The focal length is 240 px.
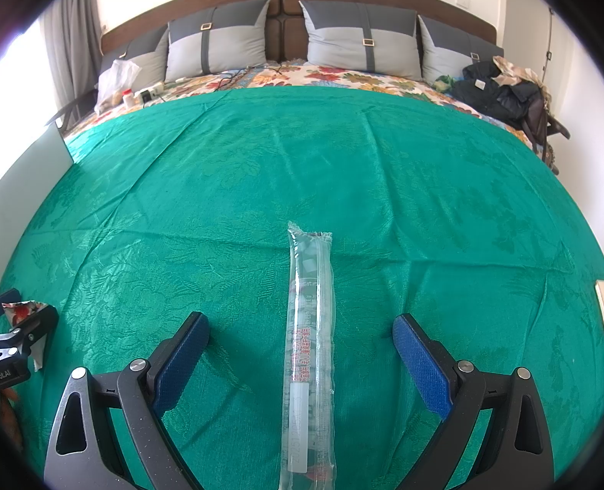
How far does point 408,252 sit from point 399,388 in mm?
84

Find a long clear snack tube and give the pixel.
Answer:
(310,341)

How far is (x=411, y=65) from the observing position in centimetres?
80.9

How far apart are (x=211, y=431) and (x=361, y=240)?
0.138m

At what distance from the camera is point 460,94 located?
68.6cm

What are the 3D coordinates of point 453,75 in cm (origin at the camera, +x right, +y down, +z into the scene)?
(73.9, -82.8, 74.9)

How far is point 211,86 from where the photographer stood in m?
0.687

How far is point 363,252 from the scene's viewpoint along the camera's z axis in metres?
0.142

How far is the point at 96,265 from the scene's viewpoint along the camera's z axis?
0.440 ft

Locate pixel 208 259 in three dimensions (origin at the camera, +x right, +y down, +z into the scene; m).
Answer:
(-0.058, 0.009, 0.140)

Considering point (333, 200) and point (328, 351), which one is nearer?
point (328, 351)

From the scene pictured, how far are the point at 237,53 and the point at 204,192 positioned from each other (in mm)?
1092

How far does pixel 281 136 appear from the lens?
0.776ft

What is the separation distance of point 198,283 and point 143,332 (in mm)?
46

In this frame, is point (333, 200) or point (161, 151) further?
point (161, 151)

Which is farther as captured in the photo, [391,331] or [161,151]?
[161,151]

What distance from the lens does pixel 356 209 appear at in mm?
165

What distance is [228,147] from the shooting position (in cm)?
22.5
